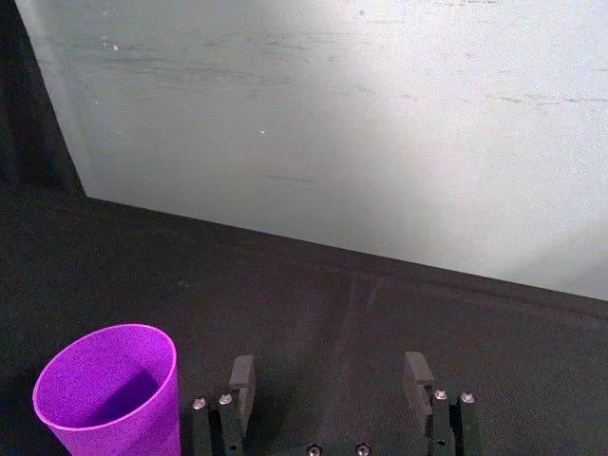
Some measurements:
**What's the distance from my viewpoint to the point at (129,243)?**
43.7 centimetres

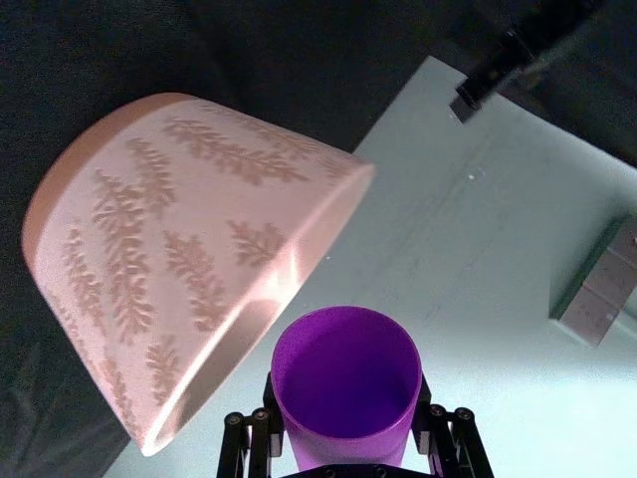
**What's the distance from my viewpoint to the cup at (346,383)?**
16.5 centimetres

